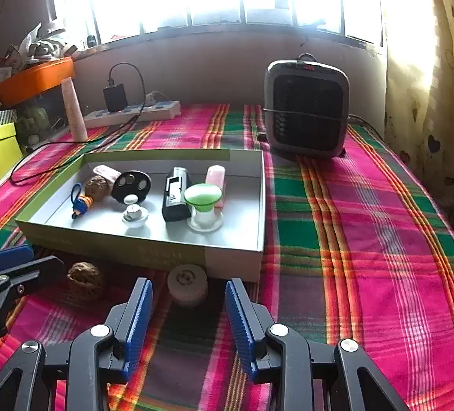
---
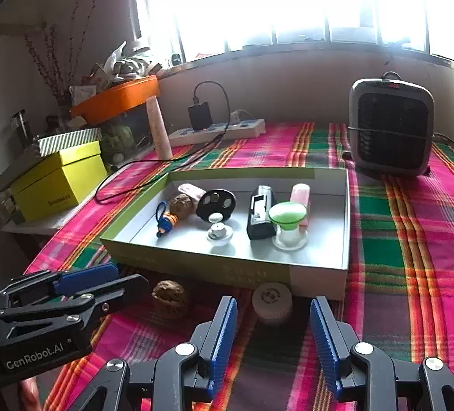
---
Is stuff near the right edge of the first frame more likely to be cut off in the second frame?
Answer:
Yes
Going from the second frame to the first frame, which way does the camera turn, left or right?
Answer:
Right
